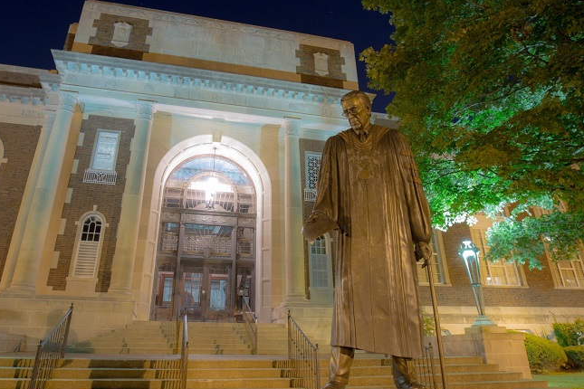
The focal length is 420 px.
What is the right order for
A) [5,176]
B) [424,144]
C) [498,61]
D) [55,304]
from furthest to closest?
[5,176]
[55,304]
[424,144]
[498,61]

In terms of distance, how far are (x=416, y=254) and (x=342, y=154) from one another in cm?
108

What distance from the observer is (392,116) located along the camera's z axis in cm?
1061

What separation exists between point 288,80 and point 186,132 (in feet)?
17.5

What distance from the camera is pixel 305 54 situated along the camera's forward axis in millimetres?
20223

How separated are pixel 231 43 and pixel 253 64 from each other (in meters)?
1.53

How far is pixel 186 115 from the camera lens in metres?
17.5

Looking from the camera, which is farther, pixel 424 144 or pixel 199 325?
pixel 199 325

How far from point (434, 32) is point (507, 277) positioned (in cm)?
1513

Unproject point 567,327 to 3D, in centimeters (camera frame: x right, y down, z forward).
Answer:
(1142, 543, 1849)

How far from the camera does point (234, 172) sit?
19.6 metres

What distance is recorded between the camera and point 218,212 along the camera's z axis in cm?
1884

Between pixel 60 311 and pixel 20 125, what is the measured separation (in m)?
8.94

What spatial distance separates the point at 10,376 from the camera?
8175 mm

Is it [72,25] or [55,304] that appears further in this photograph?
[72,25]

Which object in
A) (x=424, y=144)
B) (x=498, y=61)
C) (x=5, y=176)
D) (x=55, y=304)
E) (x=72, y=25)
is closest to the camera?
(x=498, y=61)

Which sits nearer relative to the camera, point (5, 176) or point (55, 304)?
point (55, 304)

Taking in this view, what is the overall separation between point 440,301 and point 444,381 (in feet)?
53.7

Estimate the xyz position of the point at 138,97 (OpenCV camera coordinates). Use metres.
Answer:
(-6.31, -4.03, 16.52)

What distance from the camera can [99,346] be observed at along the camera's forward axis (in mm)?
12687

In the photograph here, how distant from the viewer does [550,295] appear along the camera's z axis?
20.9 m

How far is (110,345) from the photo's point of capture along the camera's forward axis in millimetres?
12747

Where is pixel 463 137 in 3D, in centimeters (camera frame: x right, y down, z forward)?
(344, -117, 854)
